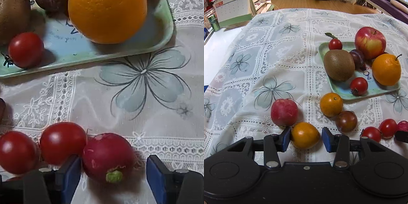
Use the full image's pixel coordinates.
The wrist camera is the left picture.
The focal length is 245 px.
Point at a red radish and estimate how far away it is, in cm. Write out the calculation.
Pixel: (108, 158)
Endpoints: (96, 180), (119, 135)
Apparent size = √((119 − 96)² + (180 − 135)²) = 51 px
Real size ≈ 3.4 cm
Depth = focal length × real size ÷ apparent size = 245 × 3.4 ÷ 51 = 16.3 cm
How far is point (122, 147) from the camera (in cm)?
15.8
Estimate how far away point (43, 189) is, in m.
0.079
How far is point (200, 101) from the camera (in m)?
0.183
